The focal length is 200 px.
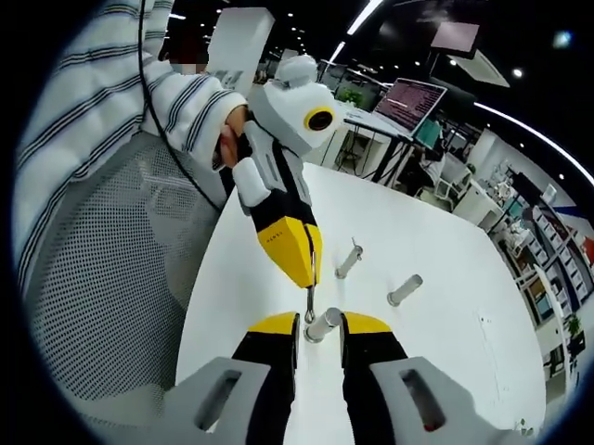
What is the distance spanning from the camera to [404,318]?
0.862 feet

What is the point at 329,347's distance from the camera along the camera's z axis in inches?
8.09

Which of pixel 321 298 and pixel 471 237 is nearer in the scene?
pixel 321 298

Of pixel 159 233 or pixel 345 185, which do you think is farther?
pixel 345 185

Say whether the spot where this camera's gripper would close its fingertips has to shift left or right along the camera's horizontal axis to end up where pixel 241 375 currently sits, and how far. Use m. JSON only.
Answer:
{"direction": "left", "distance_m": 0.027}

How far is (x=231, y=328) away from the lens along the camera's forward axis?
0.617 ft

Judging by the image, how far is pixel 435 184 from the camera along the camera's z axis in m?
1.90

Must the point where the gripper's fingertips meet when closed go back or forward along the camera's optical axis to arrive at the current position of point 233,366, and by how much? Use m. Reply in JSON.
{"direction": "back", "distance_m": 0.072}

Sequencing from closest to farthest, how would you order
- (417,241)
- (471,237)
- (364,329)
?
(364,329) < (417,241) < (471,237)

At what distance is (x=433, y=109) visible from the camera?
0.45 meters

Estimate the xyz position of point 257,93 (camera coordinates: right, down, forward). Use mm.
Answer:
(-45, -117, 138)

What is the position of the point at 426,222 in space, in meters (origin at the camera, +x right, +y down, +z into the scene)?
(0.363, -0.016, 0.535)

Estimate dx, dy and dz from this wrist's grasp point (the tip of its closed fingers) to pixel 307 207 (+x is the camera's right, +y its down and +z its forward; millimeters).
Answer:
(-6, -79, 41)

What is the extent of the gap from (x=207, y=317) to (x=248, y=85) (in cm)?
416.8

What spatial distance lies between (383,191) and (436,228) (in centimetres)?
21.2

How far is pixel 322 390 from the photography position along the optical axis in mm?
162

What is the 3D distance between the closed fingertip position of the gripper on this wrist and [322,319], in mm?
58

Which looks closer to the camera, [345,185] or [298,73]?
[298,73]

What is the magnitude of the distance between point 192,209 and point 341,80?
17.580 feet

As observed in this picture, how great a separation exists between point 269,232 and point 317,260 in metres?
0.04

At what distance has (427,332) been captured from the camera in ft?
0.82

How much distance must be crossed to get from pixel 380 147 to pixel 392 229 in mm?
1810

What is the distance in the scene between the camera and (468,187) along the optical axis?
252.2 centimetres

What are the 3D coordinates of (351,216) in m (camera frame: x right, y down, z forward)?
(0.090, -0.023, 0.417)

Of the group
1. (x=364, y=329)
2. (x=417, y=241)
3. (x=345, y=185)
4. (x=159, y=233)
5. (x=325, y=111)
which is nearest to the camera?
(x=364, y=329)

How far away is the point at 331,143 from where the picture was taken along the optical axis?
6.199 feet

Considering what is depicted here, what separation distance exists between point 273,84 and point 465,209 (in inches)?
140.36
